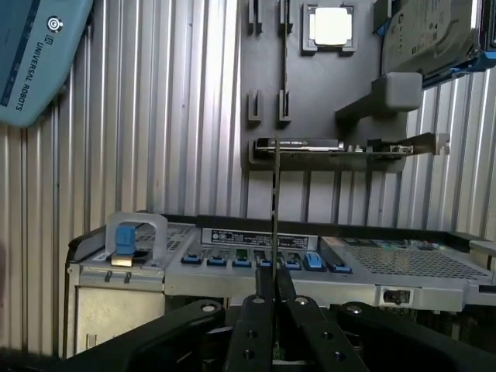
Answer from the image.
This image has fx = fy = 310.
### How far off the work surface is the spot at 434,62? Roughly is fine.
0.11m

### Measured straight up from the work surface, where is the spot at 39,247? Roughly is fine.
0.00m

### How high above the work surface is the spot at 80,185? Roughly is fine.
0.00m

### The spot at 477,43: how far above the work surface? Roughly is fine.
0.15m

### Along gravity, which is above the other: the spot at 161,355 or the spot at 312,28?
the spot at 161,355

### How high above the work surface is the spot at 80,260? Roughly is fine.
0.16m

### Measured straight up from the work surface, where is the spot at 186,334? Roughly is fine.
0.30m

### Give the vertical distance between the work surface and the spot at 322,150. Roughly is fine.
0.08m

